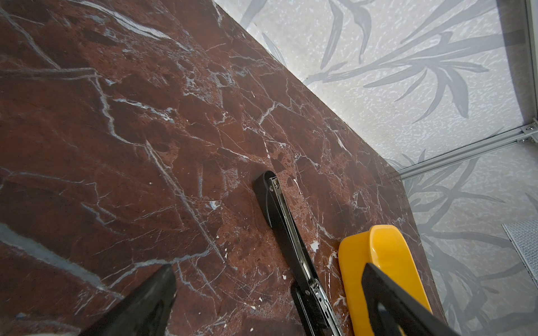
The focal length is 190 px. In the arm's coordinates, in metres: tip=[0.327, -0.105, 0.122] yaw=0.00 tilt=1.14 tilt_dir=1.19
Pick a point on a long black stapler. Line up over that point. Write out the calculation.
Long black stapler: pixel (318, 319)
Going straight down, the gripper lands at: (185, 282)
Gap right in the image ≈ 0.152 m
Gap up in the image ≈ -0.034 m
Image right, in the arm's axes = (cos(yaw), sin(yaw)) = (cos(0.00), sin(0.00)) = (1.000, 0.000)
Image up, in the arm's axes = (-sin(yaw), cos(yaw)) = (0.000, 1.000)
Move = gap right × image right + gap up × image up = 0.152 × (1.000, 0.000) + (-0.034) × (0.000, 1.000) = (0.152, -0.034) m
New position = tip + move = (0.327, -0.105) + (0.152, -0.034) = (0.479, -0.139) m
Length of the move = √(0.152² + (-0.034)²) = 0.156 m
Already lined up (within 0.02 m)? 0.156 ≥ 0.02, so no
